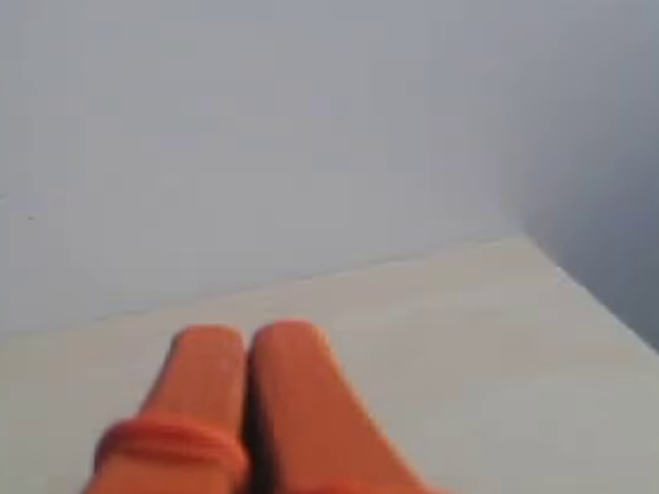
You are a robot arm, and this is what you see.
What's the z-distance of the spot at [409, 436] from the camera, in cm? It's roughly 64.5 cm from the lens.
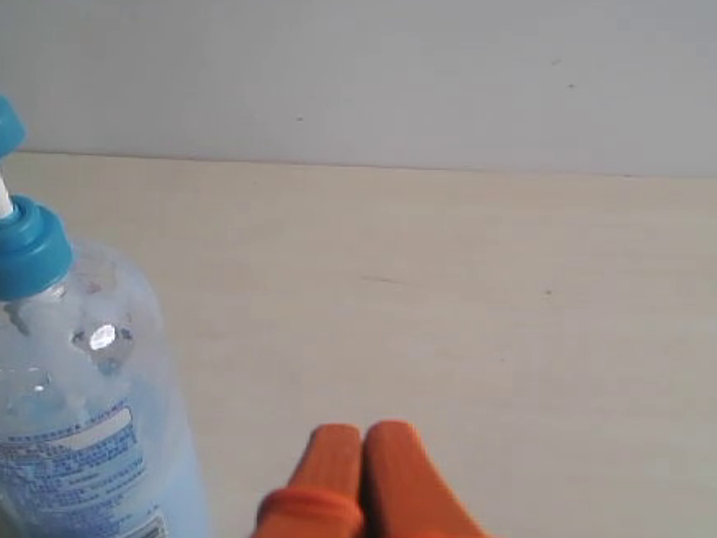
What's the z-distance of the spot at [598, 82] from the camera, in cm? It's roughly 60.6 cm from the lens.
